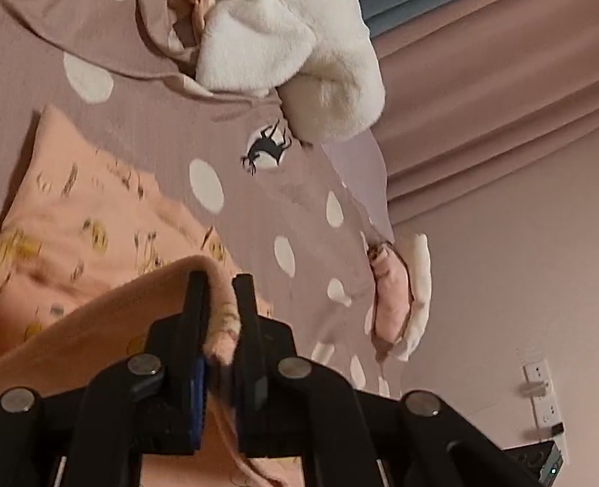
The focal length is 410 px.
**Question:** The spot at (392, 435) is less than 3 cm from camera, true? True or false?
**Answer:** False

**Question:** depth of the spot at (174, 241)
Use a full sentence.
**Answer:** From the lens, the spot at (174, 241) is about 36.1 cm away.

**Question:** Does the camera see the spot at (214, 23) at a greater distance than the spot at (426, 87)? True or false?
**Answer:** False

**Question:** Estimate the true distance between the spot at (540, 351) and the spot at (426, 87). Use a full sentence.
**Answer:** In the real scene, the spot at (540, 351) and the spot at (426, 87) are separated by 101.7 cm, point to point.

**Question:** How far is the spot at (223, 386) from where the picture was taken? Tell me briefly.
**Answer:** The spot at (223, 386) is at a depth of 8.8 cm.

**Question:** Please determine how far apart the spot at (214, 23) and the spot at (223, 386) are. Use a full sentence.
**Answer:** The vector from the spot at (214, 23) to the spot at (223, 386) has a length of 48.8 cm.

